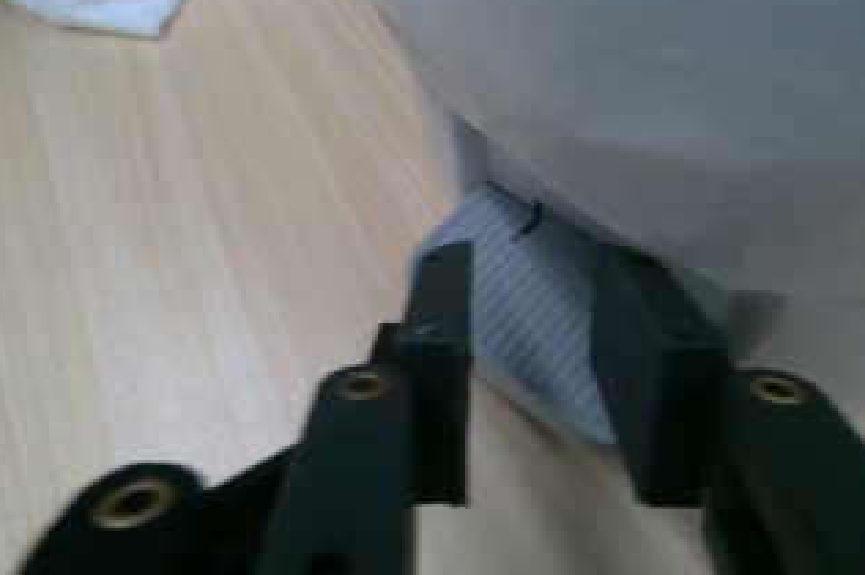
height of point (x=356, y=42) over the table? 0.0 centimetres
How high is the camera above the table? 15.3 centimetres
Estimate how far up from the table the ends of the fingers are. 5.3 centimetres
